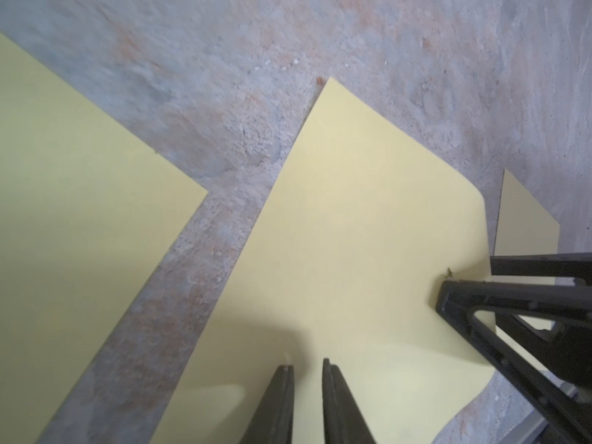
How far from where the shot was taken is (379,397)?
11.1cm

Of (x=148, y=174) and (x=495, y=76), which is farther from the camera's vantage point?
(x=495, y=76)

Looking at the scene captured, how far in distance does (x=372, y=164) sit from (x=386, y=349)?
0.081 metres

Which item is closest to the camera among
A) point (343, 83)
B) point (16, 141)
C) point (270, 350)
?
point (16, 141)

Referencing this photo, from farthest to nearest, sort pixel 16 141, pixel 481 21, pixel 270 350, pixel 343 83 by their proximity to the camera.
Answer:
pixel 481 21 → pixel 343 83 → pixel 270 350 → pixel 16 141

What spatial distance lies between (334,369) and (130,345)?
0.207 feet

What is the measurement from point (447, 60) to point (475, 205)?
86 millimetres

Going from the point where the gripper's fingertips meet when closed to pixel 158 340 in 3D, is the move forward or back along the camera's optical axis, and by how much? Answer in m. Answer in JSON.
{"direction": "back", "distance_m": 0.022}

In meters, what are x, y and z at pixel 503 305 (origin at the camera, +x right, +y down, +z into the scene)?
(0.096, 0.036, 0.108)

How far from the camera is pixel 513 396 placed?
18.5cm

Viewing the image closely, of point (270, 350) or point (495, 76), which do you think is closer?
point (270, 350)

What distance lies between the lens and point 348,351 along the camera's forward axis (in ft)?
0.339

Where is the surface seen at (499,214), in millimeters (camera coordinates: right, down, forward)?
(153, -5, 178)

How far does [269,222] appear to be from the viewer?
0.292 feet

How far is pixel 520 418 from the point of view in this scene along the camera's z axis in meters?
0.192

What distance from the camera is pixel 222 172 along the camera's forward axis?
0.082 m

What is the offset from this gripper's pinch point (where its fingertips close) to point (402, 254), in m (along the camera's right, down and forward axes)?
(0.048, -0.038, 0.027)

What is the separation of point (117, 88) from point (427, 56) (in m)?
0.150

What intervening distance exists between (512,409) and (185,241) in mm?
271

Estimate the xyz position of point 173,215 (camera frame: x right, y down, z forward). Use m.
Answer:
(-0.036, -0.002, 0.075)

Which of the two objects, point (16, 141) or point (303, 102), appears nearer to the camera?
point (16, 141)

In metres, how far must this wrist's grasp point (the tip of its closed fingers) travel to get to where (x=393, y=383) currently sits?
0.051

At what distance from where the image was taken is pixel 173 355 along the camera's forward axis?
7.3 centimetres

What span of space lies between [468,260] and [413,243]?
0.053 meters

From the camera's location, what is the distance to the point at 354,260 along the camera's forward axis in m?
0.106

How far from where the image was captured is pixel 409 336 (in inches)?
4.71

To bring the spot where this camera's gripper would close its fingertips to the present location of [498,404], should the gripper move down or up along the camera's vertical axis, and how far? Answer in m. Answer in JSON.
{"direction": "down", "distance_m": 0.075}
